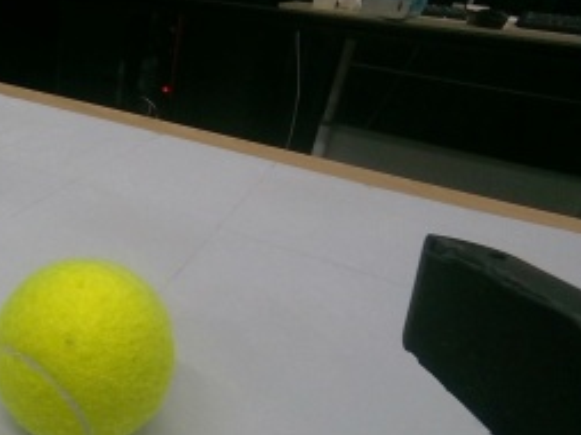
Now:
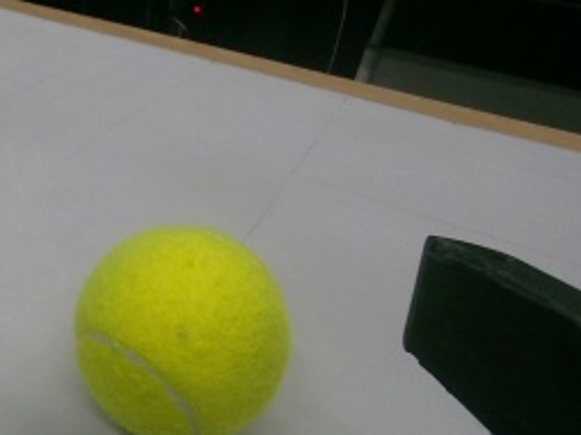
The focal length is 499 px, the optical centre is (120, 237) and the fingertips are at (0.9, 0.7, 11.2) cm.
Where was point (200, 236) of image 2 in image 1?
[95, 265]
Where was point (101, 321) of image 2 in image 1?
[7, 334]
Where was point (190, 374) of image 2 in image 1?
[76, 374]
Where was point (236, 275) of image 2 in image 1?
[120, 295]
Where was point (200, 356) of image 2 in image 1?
[83, 359]
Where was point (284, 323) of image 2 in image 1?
[165, 337]
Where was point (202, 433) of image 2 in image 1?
[92, 431]
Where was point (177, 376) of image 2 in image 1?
[65, 376]
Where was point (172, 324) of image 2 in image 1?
[61, 333]
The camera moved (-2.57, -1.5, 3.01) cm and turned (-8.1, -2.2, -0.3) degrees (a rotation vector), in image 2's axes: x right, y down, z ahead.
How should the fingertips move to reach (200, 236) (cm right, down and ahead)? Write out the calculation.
Same point in image 1: (95, 265)
Lens distortion: small
With the camera's turn undone = (95, 265) rotated by (8.1, 2.2, 0.3) degrees = (114, 194)
Disparity in x = 114 - 200 = -86 px
Pixels from centre = 114 - 120 = -6 px
Depth = (focal length * move right - pixels from centre * move ahead) / disparity = (499 * (-2.57) - (-6) * 3.01) / (-86) = (-1282.43 - (-18.06)) / (-86) = -1264.37 / (-86) = 14.7 cm
Right of the camera = (x - centre x) * depth / focal length = (200 - 120) * 14.7 / 499 = 2.4 cm
Down from the camera = (y - centre y) * depth / focal length = (236 - 237) * 14.7 / 499 = 0.0 cm
Offset = (right, down, depth) - fingertips = (2.4, 0.0, 14.7) - (0.9, 0.7, 11.2) = (1.5, -0.7, 3.5) cm
Between the fingers? no
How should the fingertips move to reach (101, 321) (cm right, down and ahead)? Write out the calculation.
Same point in image 1: (7, 334)
Lens distortion: small
With the camera's turn undone = (7, 334) rotated by (8.1, 2.2, 0.3) degrees = (28, 261)
Disparity in x = 28 - 101 = -73 px
Pixels from centre = 28 - 120 = -92 px
Depth = (focal length * move right - pixels from centre * move ahead) / disparity = (499 * (-2.57) - (-92) * 3.01) / (-73) = (-1282.43 - (-276.92)) / (-73) = -1005.51 / (-73) = 13.8 cm
Right of the camera = (x - centre x) * depth / focal length = (101 - 120) * 13.8 / 499 = -0.5 cm
Down from the camera = (y - centre y) * depth / focal length = (321 - 237) * 13.8 / 499 = 2.3 cm
Offset = (right, down, depth) - fingertips = (-0.5, 2.3, 13.8) - (0.9, 0.7, 11.2) = (-1.4, 1.6, 2.6) cm
Between the fingers? no
